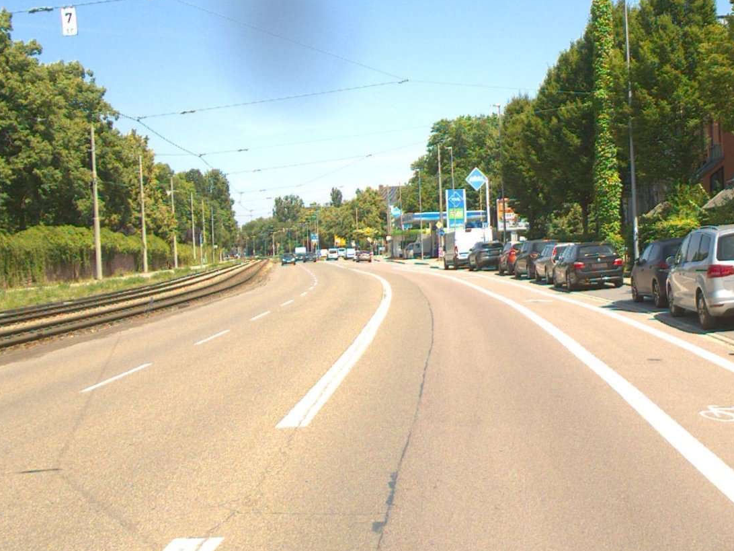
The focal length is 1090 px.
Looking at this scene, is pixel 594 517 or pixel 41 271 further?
pixel 41 271

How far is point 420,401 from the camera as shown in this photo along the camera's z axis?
10.8m

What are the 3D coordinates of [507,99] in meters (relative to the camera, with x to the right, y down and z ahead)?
(9.35, -11.12, 71.43)

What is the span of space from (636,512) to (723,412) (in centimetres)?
405

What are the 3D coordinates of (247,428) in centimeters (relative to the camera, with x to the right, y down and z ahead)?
(-103, 127, 967)

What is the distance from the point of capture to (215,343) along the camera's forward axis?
19.9 meters

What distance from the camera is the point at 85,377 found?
1576cm

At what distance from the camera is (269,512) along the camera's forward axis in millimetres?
6697

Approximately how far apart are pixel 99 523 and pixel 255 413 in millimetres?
3967

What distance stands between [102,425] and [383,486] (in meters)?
4.50

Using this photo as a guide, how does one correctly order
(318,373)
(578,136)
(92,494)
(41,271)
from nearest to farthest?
(92,494)
(318,373)
(578,136)
(41,271)

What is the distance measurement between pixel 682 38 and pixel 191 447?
32.7 metres

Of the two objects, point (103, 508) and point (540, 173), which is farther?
point (540, 173)

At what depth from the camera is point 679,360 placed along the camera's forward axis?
14.3 metres

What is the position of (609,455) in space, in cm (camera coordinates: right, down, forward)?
(181, 128, 805)

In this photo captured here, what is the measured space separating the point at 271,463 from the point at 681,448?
3.13 m

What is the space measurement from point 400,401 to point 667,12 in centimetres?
3147

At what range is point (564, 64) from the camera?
166 feet

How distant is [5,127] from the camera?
6665cm

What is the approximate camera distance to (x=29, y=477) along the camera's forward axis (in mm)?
8434

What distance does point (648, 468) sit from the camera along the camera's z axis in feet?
24.9

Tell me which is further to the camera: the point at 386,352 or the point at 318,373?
the point at 386,352

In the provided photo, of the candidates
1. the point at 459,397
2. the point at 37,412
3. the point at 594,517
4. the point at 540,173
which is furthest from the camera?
the point at 540,173
